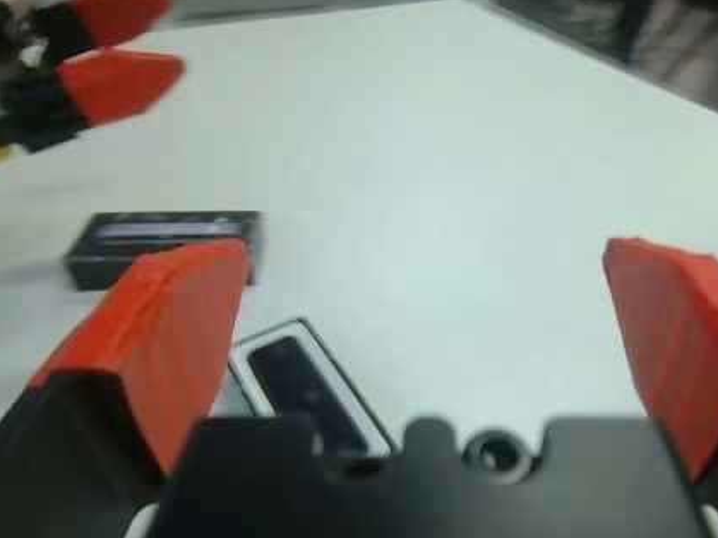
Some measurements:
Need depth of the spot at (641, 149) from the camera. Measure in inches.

19.7 in

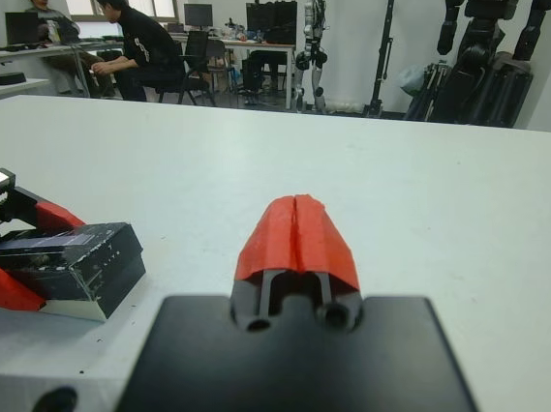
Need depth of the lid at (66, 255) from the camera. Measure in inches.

6.6 in

